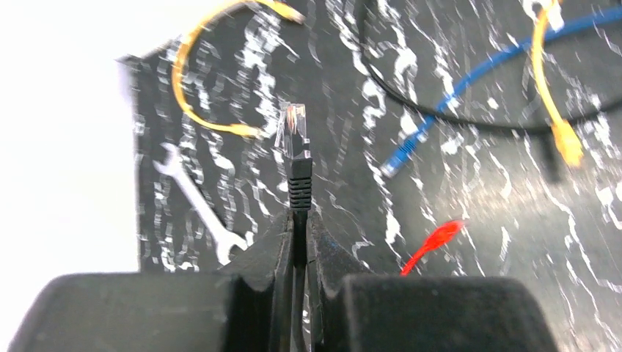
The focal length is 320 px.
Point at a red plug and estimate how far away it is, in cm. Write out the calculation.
Location: (444, 234)
Endpoints: (406, 263), (461, 220)
Size in pixels = sqrt((461 - 406)^2 + (263 - 220)^2) = 70 px
True size: about 6.7 cm
Distance = focal length * true size / size in pixels = 320 * 6.7 / 70 = 30.6 cm
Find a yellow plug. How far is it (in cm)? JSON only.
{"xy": [566, 139], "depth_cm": 24.6}
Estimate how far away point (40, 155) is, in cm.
43.4
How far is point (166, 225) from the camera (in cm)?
46.3
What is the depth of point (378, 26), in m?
0.367
